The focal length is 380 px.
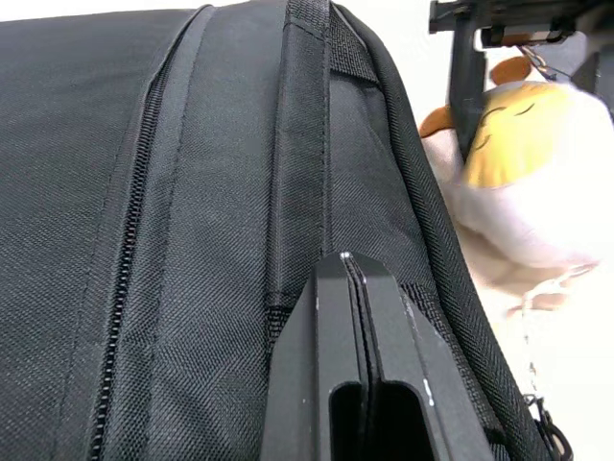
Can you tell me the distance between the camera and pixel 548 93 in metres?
0.145

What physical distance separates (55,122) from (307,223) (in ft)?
0.364

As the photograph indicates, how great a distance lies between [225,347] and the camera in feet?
0.292

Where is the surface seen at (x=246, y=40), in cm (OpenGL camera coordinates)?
(-2.5, 8.0, -15.9)

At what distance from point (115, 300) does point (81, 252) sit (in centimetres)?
2.3

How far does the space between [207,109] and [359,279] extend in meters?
0.088

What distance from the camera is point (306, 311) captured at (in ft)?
0.235

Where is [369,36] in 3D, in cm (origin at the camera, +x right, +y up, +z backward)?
(2.6, 8.0, -15.5)

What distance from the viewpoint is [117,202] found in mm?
110

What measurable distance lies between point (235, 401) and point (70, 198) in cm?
8.0

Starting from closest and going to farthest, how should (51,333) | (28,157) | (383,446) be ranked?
(383,446), (51,333), (28,157)

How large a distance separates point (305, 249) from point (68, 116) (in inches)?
4.46

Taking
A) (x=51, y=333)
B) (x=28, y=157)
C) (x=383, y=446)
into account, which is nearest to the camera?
(x=383, y=446)

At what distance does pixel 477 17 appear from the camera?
0.165 metres

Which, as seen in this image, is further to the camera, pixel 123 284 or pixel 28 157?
pixel 28 157

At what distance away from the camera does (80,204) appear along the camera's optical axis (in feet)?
0.370

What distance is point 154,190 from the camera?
0.113m

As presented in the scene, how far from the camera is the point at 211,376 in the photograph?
0.275ft

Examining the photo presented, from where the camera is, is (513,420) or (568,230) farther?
(568,230)

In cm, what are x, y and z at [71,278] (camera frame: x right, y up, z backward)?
(-6.0, -1.2, -9.6)

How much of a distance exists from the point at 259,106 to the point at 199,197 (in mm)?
43

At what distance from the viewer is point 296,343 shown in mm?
66
